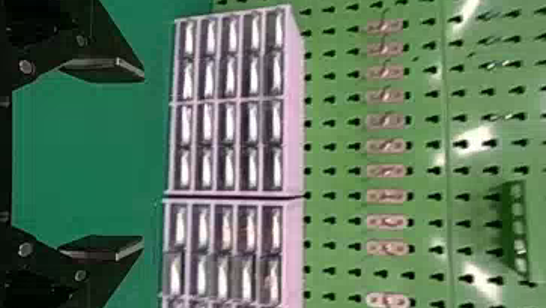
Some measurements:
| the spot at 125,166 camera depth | 48.5 cm. |
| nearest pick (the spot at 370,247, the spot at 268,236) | The spot at 268,236. |
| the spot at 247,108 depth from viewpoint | 56.0 cm. |
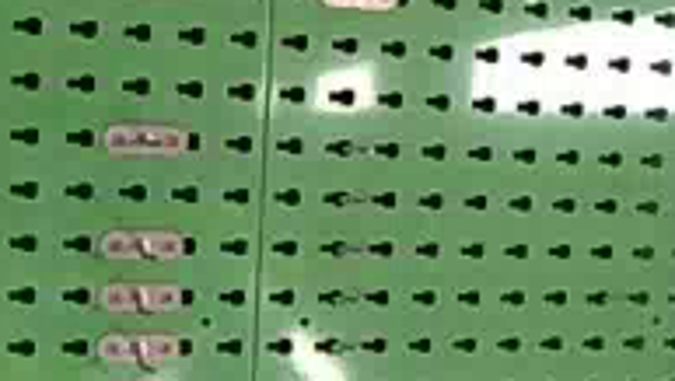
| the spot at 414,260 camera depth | 77.7 cm. |
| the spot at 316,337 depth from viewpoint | 75.3 cm. |
